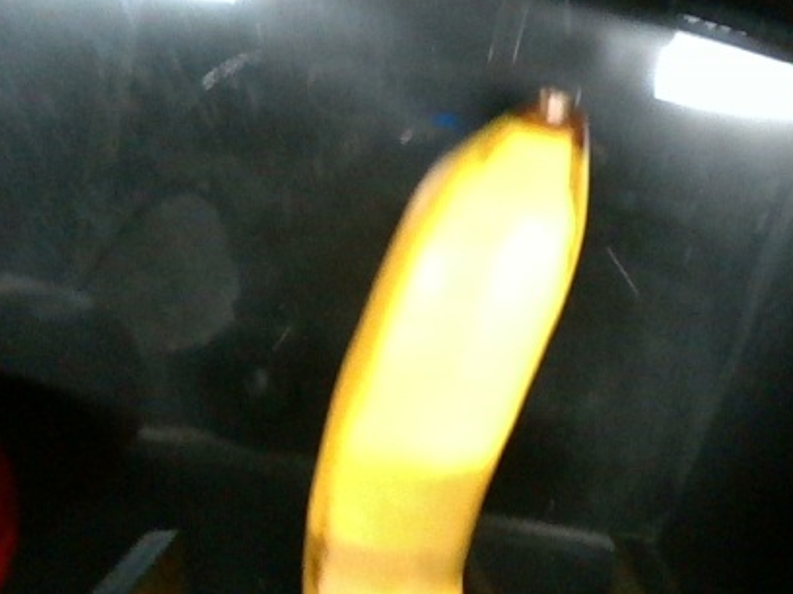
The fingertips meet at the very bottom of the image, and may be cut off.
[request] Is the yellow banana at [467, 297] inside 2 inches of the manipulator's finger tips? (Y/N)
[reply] N.
